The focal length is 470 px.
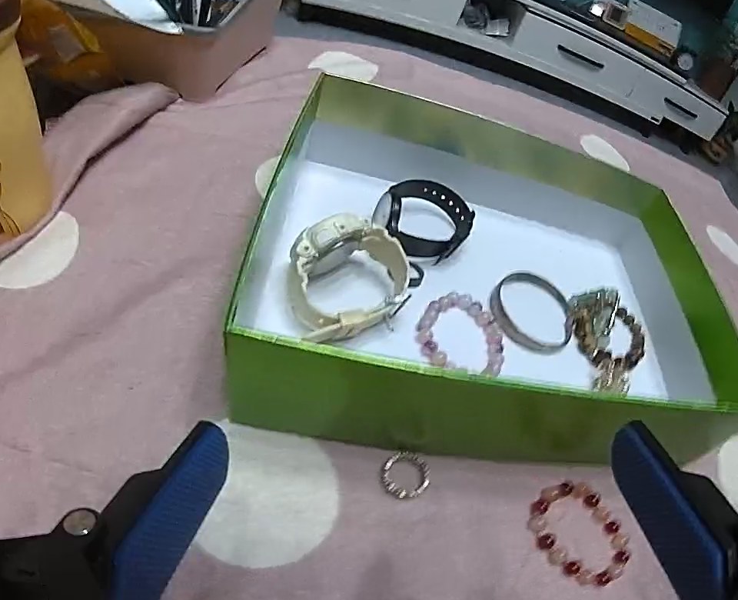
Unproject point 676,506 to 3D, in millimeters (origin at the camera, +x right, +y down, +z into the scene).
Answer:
(57, 40, 69)

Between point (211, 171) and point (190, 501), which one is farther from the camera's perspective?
point (211, 171)

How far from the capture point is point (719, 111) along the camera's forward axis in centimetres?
169.8

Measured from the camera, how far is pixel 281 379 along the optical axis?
16.7cm

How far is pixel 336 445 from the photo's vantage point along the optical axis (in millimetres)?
208

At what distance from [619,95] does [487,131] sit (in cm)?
191.0

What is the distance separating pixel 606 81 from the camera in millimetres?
1679

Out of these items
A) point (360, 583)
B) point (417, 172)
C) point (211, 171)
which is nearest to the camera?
point (360, 583)

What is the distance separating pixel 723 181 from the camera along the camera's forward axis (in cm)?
192.3

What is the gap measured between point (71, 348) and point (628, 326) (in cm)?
35.0

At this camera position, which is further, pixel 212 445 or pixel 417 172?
pixel 417 172

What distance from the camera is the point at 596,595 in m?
0.180

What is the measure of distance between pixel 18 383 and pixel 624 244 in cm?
43.2

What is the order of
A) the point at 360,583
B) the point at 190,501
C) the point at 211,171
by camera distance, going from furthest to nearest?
1. the point at 211,171
2. the point at 360,583
3. the point at 190,501

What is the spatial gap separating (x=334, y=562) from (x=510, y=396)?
0.099 meters

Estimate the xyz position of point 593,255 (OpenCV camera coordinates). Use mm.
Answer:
(179, -36, 349)

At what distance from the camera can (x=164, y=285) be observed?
9.30 inches

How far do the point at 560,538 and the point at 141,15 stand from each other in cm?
41.4

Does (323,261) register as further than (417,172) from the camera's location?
No

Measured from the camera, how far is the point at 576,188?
325 mm

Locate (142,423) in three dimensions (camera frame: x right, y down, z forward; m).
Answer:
(-0.102, 0.055, 0.189)

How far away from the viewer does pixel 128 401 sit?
0.192m

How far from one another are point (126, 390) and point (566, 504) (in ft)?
0.728
